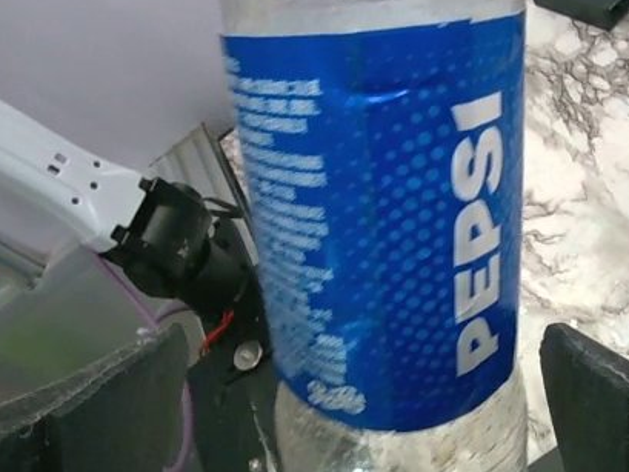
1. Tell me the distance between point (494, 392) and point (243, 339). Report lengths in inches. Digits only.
18.5
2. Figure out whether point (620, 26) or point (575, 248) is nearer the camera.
point (575, 248)
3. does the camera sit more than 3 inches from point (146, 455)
yes
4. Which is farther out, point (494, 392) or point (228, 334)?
point (228, 334)
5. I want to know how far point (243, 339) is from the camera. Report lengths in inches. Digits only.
22.4
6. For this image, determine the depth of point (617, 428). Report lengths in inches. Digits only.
3.7
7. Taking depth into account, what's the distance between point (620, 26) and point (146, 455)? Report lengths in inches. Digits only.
22.1
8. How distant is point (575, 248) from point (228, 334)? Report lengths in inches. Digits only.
12.8
